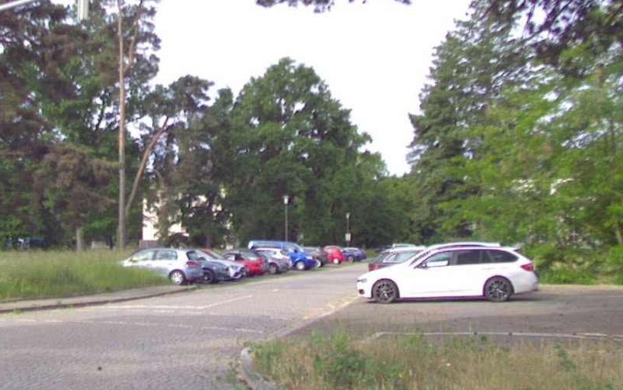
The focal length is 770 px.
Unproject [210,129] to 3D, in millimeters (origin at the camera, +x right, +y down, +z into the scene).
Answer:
(-10394, -6519, 79068)

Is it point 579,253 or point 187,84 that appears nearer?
point 579,253

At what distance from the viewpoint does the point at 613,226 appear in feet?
88.7

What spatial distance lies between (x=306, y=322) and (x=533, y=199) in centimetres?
1638

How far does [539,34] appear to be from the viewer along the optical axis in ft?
48.8

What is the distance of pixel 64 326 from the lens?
14.9 m

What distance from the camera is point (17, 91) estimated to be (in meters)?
33.2

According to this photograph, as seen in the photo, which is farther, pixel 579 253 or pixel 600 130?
pixel 579 253

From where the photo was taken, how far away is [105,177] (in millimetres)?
31047

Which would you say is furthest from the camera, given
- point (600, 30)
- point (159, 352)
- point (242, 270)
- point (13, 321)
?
point (242, 270)

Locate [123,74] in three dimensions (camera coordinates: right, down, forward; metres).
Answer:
(-13.81, -8.63, 55.50)

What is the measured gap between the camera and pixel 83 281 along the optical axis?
22.9 m

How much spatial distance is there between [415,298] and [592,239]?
10854 millimetres

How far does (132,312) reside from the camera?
18.6m

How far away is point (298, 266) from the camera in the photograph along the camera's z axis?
2097 inches

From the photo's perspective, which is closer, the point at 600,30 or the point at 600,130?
the point at 600,30

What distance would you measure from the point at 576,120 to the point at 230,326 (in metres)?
16.8

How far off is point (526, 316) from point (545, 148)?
1533 cm

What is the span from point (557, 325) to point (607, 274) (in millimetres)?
17880

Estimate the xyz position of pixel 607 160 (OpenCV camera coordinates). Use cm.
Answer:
(938, -103, 2762)

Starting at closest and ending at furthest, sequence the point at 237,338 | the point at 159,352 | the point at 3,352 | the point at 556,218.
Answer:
the point at 3,352, the point at 159,352, the point at 237,338, the point at 556,218

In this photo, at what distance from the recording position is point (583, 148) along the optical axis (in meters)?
28.9

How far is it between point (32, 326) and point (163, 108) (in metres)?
65.5
